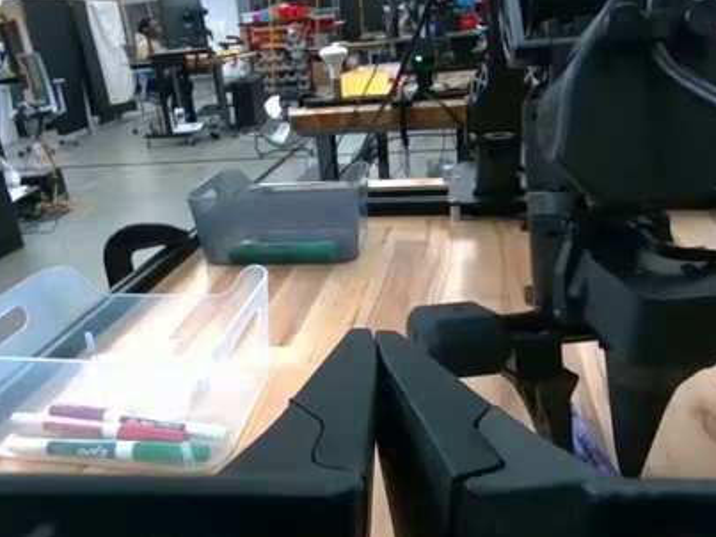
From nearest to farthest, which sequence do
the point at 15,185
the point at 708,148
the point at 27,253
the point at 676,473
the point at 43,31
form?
1. the point at 708,148
2. the point at 676,473
3. the point at 27,253
4. the point at 15,185
5. the point at 43,31

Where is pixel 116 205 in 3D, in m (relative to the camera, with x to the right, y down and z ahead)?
(-1.571, -0.409, 3.645)

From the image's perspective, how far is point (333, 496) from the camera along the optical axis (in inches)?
1.36

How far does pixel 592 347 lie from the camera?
1.458 feet

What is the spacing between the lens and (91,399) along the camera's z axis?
337 millimetres

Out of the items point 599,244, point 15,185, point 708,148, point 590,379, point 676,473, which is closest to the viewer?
point 708,148

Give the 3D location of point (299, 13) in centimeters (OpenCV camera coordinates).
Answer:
(-45.3, -194.6, 433.7)

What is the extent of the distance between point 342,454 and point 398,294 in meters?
0.493

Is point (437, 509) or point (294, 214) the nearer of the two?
point (437, 509)

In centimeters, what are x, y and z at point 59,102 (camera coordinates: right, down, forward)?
(-229.1, -127.3, 426.0)

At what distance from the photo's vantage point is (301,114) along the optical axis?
1.725 metres

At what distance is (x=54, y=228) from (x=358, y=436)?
3.803m

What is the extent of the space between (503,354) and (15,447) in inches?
12.12

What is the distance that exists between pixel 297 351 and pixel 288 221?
0.200 m

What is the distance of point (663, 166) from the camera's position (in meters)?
0.210

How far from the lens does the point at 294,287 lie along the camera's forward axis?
58.9cm

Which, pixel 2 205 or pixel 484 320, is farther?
pixel 2 205

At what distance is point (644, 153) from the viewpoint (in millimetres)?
210

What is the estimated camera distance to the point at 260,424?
0.389 meters

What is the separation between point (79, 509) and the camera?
3.4cm

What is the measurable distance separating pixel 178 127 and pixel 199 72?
50.6cm

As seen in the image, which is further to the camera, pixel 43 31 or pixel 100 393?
pixel 43 31

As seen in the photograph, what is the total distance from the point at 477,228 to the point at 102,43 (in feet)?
15.585
